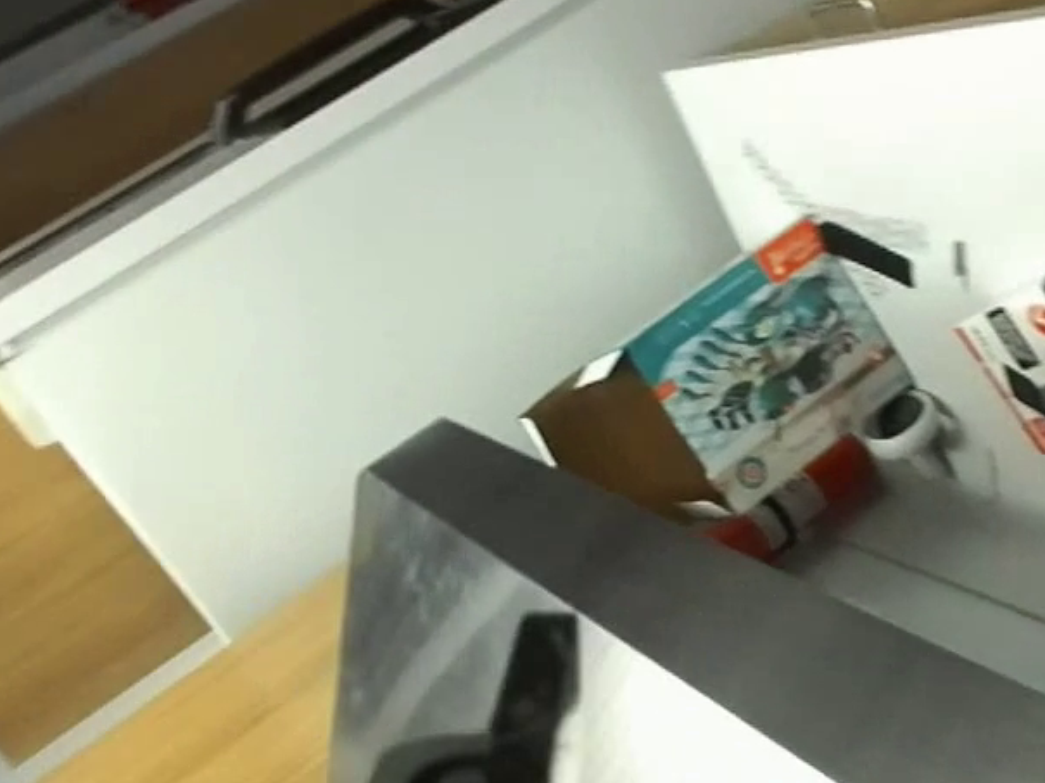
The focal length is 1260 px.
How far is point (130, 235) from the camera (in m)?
1.42
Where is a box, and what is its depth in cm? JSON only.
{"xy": [693, 420], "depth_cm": 160.8}
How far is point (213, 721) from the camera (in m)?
1.37
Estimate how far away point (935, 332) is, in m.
1.52
